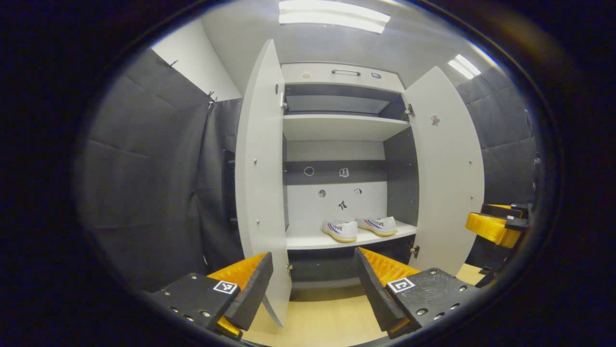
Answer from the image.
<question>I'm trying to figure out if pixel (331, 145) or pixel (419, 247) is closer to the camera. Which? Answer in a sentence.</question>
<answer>In this photo, of pixel (331, 145) and pixel (419, 247), the one closer to the camera is pixel (419, 247).</answer>
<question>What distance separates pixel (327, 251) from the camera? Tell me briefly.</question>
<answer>Pixel (327, 251) appears at a camera distance of 70.4 centimetres.</answer>
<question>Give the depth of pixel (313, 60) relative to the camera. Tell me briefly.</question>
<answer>Pixel (313, 60) sits 49.2 centimetres from the camera.</answer>
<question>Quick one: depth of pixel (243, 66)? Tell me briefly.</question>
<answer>Pixel (243, 66) sits 180.3 centimetres from the camera.</answer>
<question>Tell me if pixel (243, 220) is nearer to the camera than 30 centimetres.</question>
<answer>yes</answer>
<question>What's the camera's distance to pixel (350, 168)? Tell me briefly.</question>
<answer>Pixel (350, 168) lies at roughly 75.9 centimetres from the camera.</answer>
